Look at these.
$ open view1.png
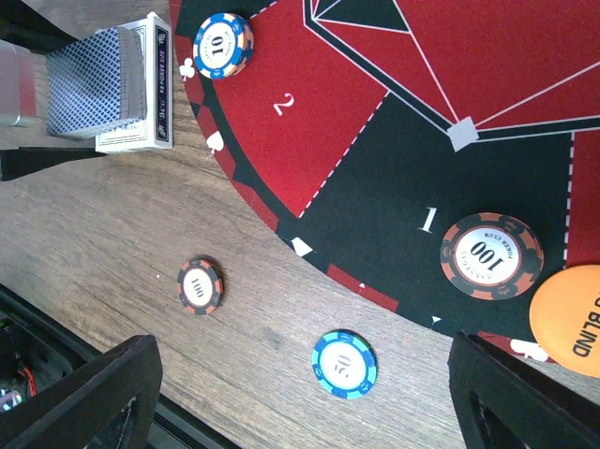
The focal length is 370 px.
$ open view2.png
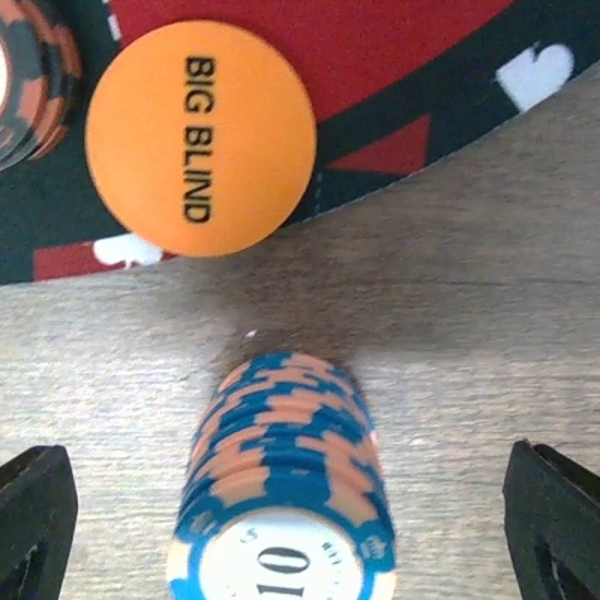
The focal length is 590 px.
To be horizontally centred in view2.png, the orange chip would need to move right.
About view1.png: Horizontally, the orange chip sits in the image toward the right.
